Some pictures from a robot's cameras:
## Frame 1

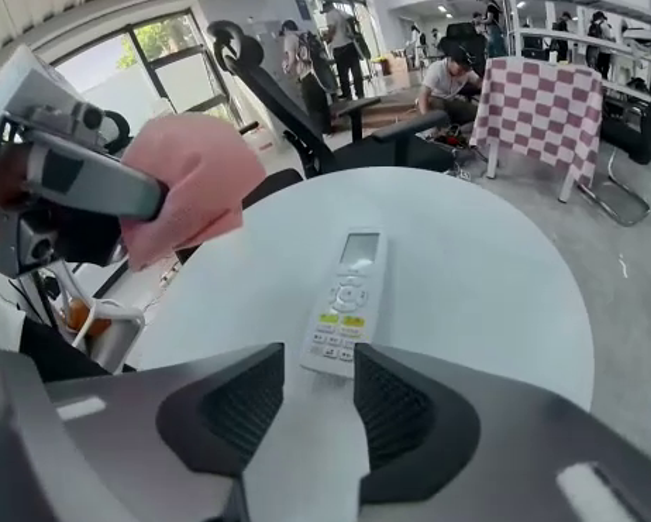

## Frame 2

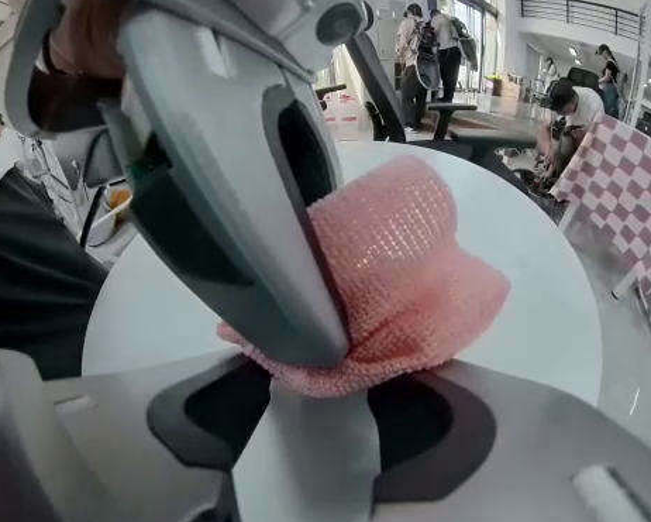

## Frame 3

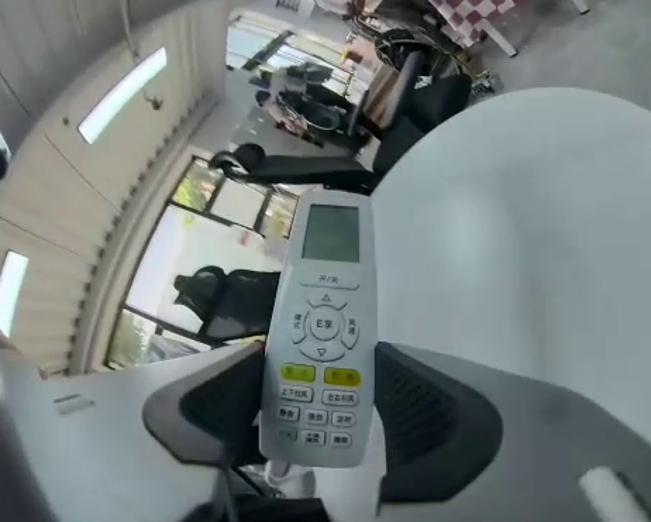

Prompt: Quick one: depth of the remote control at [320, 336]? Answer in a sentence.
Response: The remote control at [320, 336] appears at a camera distance of 95 mm.

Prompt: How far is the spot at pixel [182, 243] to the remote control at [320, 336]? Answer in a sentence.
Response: The distance separating the spot at pixel [182, 243] and the remote control at [320, 336] is roughly 3390 mm.

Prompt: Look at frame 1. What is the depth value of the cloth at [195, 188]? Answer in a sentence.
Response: The estimated depth of the cloth at [195, 188] from the camera is 95 mm.

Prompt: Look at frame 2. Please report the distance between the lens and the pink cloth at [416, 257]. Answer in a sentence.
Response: By my estimate, the pink cloth at [416, 257] is 68 mm from the camera.

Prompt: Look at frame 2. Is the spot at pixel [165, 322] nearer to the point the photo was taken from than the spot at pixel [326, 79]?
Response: Yes

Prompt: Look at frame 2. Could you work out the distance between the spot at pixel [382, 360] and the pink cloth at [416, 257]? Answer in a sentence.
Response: The straight-line distance between the spot at pixel [382, 360] and the pink cloth at [416, 257] is 36 mm.

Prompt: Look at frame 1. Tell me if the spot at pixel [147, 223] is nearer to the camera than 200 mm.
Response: Yes

